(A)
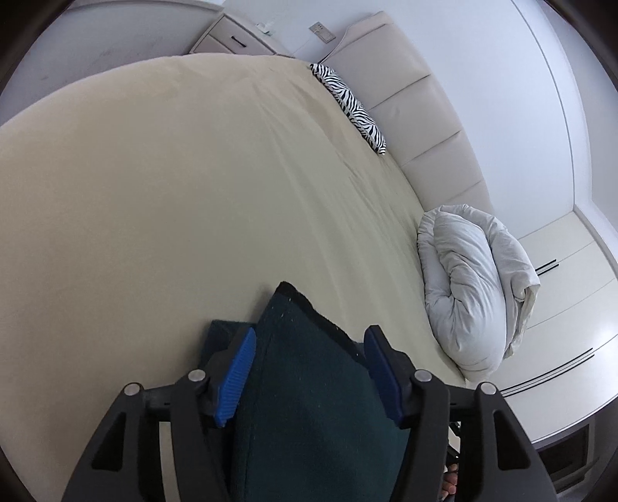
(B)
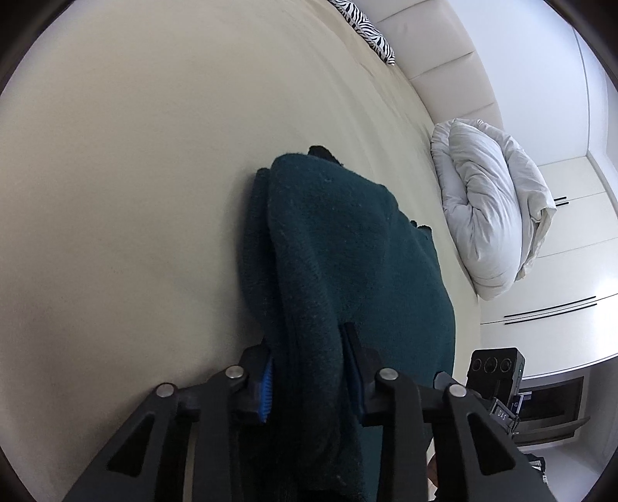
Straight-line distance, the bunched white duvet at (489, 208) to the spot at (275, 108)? roughly 58.7 cm
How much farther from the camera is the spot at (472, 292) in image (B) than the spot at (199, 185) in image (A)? 54.1 cm
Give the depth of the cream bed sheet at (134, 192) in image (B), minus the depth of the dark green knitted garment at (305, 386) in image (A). -9.7 cm
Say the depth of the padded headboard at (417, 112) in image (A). roughly 106.6 cm
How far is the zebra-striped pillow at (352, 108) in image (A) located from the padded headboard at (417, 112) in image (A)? roughly 50.7 cm
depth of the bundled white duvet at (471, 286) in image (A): roughly 52.8 cm
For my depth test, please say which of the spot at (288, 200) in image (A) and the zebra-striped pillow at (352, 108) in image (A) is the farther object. the zebra-striped pillow at (352, 108) in image (A)
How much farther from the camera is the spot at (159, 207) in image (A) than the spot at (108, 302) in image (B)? 7.8 cm
